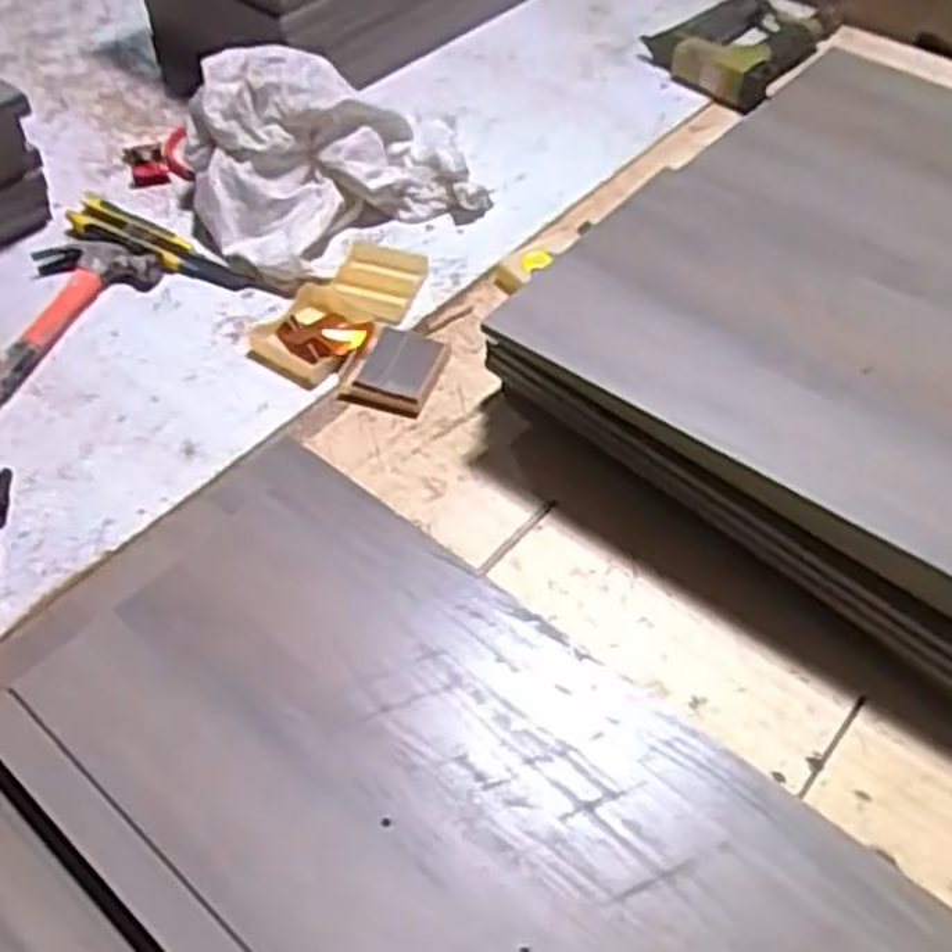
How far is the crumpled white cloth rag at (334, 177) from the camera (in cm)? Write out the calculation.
Edge pixels: (191, 200), (491, 198)
Real size ≈ 25.9 cm
Size in pixels = √((491 − 191)² + (200 − 198)²) = 300 px
Focal length ≈ 990 px
Depth = focal length × real size / size in pixels = 990 × 25.9 / 300 = 85.5 cm
